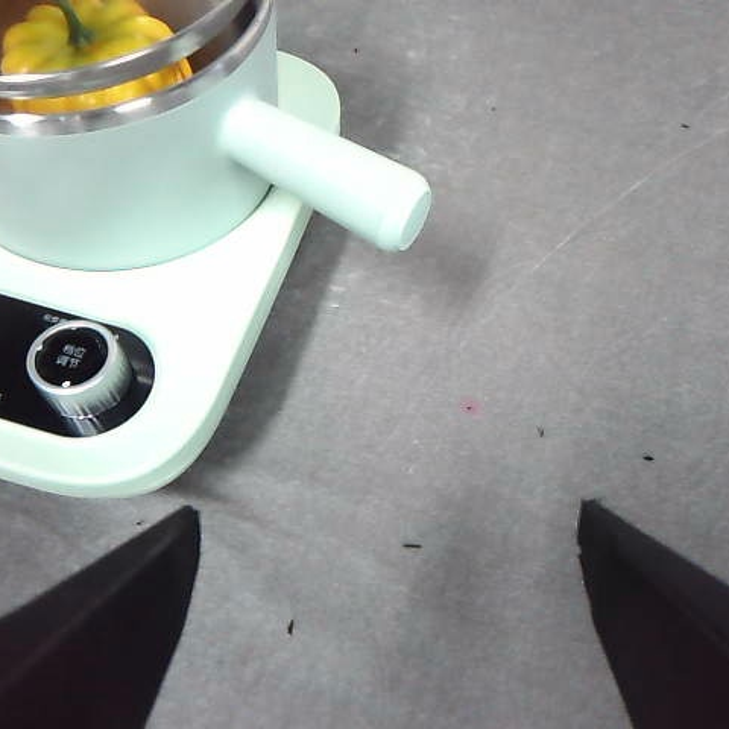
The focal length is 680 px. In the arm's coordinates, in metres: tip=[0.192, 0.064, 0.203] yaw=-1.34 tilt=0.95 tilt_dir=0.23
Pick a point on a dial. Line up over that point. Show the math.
Dial: pixel (78, 365)
Spot straight below the gripper: (383, 685)
Gap right in the picture ≈ -0.116 m
Gap up in the picture ≈ 0.097 m
Picture right, in the arm's axes = (cos(yaw), sin(yaw)) = (cos(-1.34), sin(-1.34)) = (0.229, -0.973)
Picture up, in the arm's axes = (-sin(yaw), cos(yaw)) = (0.973, 0.229)
Move = gap right · picture right + gap up · picture up = -0.116 · (0.229, -0.973) + 0.097 · (0.973, 0.229) = (0.068, 0.135) m
Target = tip + move = (0.192, 0.064) + (0.068, 0.135) = (0.260, 0.199) m
Length of the move = √(0.068² + 0.135²) = 0.151 m
Lined up already (within 0.02 m)? 0.151 ≥ 0.02, so no
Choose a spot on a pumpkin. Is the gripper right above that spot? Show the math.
Pumpkin: pixel (85, 43)
Spot straight below the gripper: (383, 685)
Gap right in the picture ≈ -0.131 m
Gap up in the picture ≈ 0.233 m
Picture right, in the arm's axes = (cos(yaw), sin(yaw)) = (cos(-1.34), sin(-1.34)) = (0.229, -0.973)
Picture up, in the arm's axes = (-sin(yaw), cos(yaw)) = (0.973, 0.229)
Move = gap right · picture right + gap up · picture up = -0.131 · (0.229, -0.973) + 0.233 · (0.973, 0.229) = (0.197, 0.181) m
Target = tip + move = (0.192, 0.064) + (0.197, 0.181) = (0.389, 0.245) m
Length of the move = √(0.197² + 0.181²) = 0.268 m
Lined up (within 0.02 m)? 0.268 ≥ 0.02, so no
